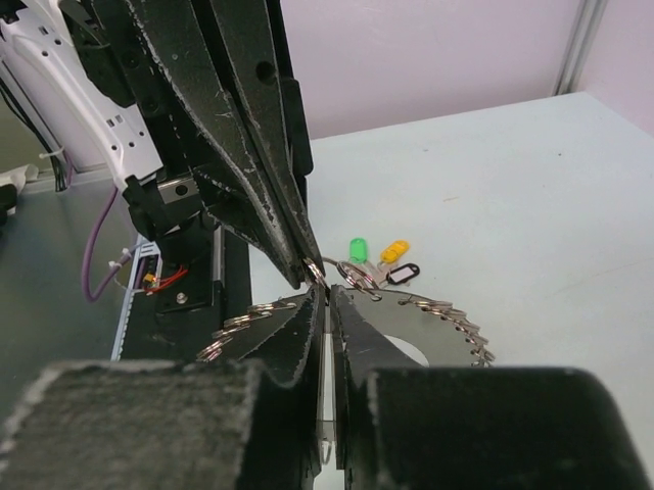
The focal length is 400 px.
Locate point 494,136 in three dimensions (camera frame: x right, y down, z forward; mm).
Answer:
(293, -201, 717)

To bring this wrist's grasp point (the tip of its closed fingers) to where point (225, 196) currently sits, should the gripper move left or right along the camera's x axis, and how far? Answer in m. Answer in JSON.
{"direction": "left", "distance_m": 0.049}

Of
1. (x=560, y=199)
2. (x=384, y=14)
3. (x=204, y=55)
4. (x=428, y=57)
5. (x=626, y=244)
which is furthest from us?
(x=428, y=57)

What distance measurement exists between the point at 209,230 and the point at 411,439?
585 millimetres

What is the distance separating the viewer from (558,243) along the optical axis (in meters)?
0.53

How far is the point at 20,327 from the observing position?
0.52 meters

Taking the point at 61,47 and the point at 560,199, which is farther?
the point at 560,199

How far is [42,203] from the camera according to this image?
2.350 ft

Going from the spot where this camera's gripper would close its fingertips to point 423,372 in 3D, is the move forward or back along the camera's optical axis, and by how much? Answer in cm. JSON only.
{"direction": "back", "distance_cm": 11.5}

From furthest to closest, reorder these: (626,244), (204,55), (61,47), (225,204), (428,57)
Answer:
(428,57)
(626,244)
(61,47)
(225,204)
(204,55)

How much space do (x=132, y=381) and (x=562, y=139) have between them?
805 millimetres

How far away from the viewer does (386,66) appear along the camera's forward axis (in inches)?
29.37

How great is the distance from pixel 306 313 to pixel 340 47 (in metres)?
0.70

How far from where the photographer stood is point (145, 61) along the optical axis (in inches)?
6.14

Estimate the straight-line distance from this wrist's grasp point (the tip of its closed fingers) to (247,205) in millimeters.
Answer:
55

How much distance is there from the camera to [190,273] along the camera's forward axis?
542 millimetres

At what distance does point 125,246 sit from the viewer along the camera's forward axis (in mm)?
610

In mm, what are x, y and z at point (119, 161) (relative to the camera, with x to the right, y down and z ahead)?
(-234, -95, 437)

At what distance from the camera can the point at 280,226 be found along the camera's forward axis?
0.14 m

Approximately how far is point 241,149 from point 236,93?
0.02 meters

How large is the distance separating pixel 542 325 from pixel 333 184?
0.37 metres

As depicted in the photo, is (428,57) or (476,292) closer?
(476,292)

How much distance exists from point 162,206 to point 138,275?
0.15m

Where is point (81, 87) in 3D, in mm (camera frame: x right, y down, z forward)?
(-263, -169, 415)

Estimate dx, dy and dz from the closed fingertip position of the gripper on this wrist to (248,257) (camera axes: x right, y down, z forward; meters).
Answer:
(-0.117, -0.003, 0.420)

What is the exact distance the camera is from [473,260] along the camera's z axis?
52.2cm

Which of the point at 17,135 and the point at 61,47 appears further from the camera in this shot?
the point at 17,135
